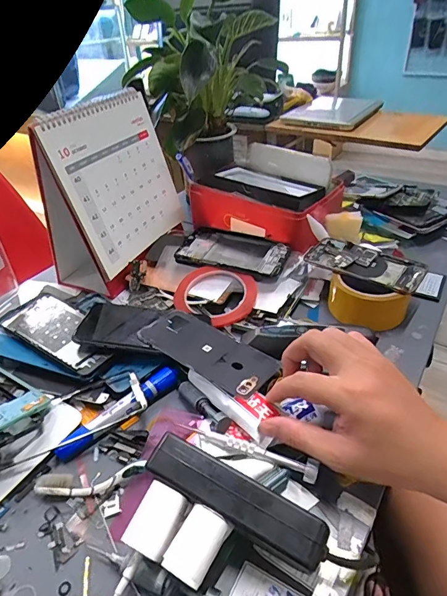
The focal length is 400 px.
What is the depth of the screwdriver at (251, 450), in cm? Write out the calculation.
Opposite edges: (190, 431), (315, 478)
Physical size across the line of sight ~ 11.6 cm
Apparent size = sqrt((315 - 190)**2 + (478 - 431)**2) = 134 px
Depth = focal length * physical size / apparent size = 400 * 11.6 / 134 = 34.6 cm
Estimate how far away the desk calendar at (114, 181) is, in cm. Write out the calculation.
Opposite edges: (54, 112), (116, 296)
Physical size across the line of sight ~ 27.8 cm
Apparent size = sqrt((116 - 54)**2 + (296 - 112)**2) = 194 px
Depth = focal length * physical size / apparent size = 400 * 27.8 / 194 = 57.3 cm
